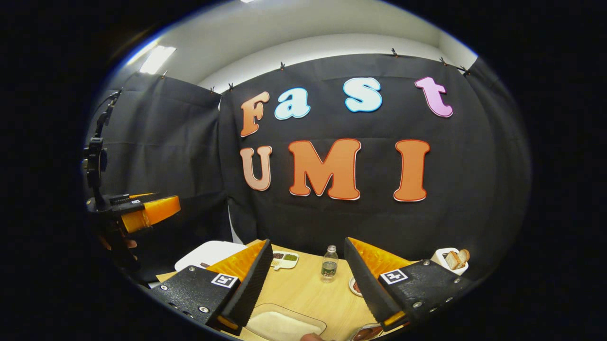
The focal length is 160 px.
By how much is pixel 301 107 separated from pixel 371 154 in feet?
1.503

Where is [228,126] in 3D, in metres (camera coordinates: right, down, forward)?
(-0.572, -0.400, 0.986)

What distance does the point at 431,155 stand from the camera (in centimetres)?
52.0

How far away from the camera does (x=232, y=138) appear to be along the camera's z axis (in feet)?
3.271

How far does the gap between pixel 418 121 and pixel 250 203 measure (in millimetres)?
1165

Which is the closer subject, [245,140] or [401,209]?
[401,209]

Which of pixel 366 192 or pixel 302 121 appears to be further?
pixel 302 121

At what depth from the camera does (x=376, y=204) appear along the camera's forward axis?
64.8 centimetres

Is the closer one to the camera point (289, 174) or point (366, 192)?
point (366, 192)

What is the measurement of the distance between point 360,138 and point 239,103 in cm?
90.9

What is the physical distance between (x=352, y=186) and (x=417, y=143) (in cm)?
39.7

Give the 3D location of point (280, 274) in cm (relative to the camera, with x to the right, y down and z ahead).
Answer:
(-11.4, 53.9, 56.1)

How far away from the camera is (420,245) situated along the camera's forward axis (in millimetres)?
531

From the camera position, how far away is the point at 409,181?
0.579 meters

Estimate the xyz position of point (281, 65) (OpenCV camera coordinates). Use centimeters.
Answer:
(-16.8, -88.6, 81.7)

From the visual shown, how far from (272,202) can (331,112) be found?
0.670 meters

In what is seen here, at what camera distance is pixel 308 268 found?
619 millimetres

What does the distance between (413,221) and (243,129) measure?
1.180 metres

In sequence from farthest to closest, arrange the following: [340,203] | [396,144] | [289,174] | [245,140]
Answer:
[245,140] > [289,174] > [340,203] > [396,144]

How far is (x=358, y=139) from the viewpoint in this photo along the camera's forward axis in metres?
0.664

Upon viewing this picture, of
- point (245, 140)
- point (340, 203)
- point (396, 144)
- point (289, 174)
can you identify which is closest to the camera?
point (396, 144)

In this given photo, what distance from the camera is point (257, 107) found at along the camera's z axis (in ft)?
2.885

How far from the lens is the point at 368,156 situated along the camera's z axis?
65.3cm
